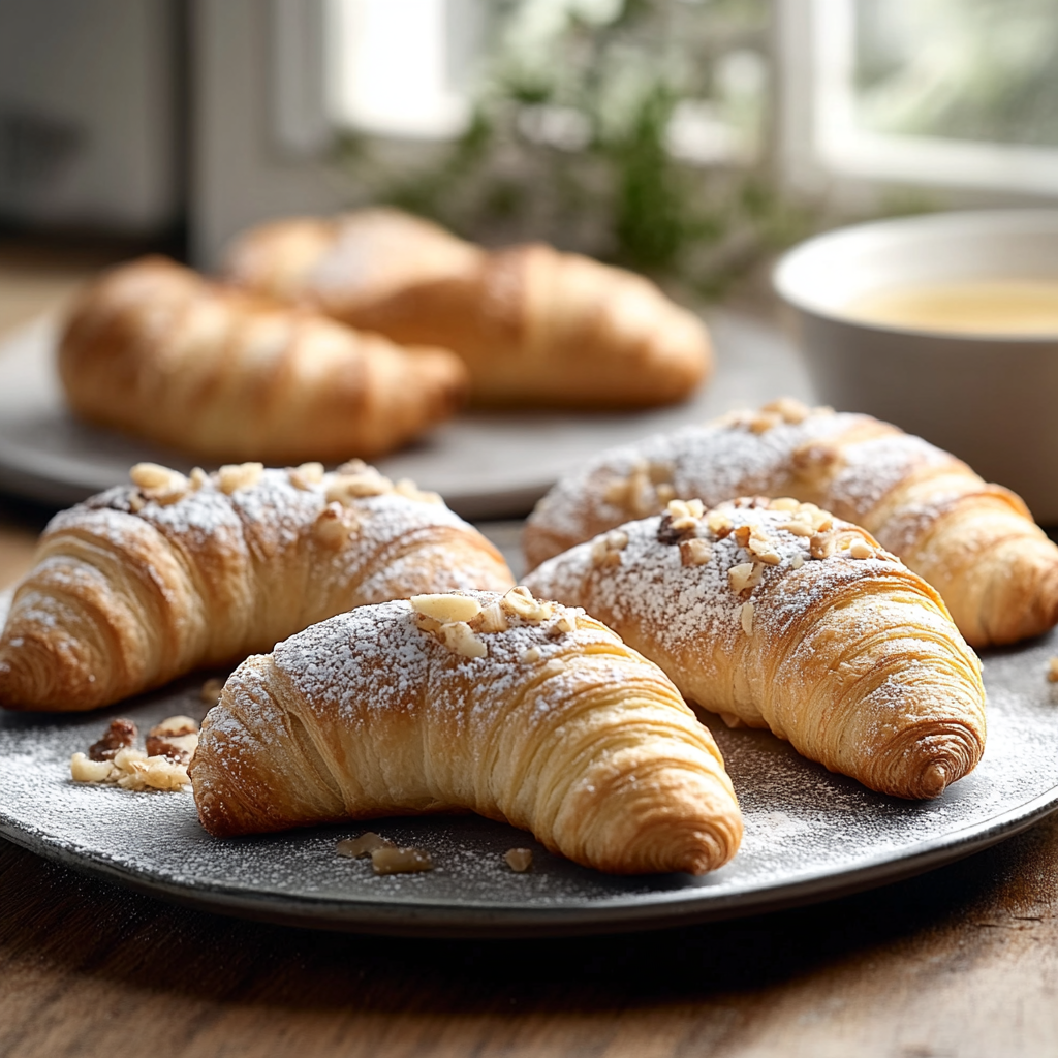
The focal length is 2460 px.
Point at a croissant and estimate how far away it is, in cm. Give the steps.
Location: (472, 734)
Edges: (214, 708), (721, 763)
Size in pixels = √((721 - 214)² + (763 - 708)²) = 510 px
Real size ≈ 11.5 cm
Distance from the camera = focal length × real size / size in pixels = 2460 × 11.5 / 510 = 55.5 cm
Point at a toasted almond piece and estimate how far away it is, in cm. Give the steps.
Location: (446, 607)
Edges: (410, 602), (480, 610)
Size in pixels = √((480 - 410)² + (610 - 602)²) = 70 px
Real size ≈ 1.6 cm
Distance from the camera = focal length × real size / size in pixels = 2460 × 1.6 / 70 = 56.2 cm
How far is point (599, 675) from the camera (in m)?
0.544
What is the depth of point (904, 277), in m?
0.833
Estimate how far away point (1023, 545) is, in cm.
65.9
